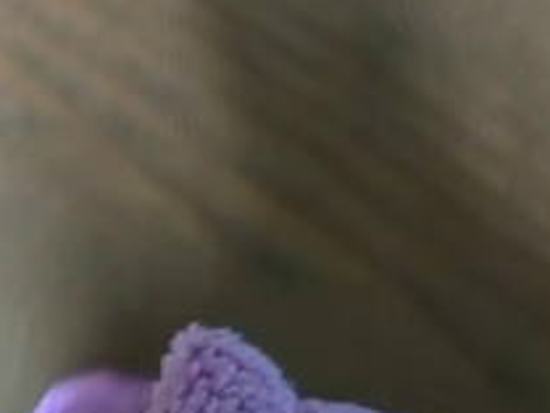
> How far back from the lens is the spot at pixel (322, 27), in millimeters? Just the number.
250
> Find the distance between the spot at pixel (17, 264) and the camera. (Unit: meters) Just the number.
0.207
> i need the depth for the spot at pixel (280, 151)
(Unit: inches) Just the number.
9.4
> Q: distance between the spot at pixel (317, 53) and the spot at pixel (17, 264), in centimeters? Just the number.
10.3
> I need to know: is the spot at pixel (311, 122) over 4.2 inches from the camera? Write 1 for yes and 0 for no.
1
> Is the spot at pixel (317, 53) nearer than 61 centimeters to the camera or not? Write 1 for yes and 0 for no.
1
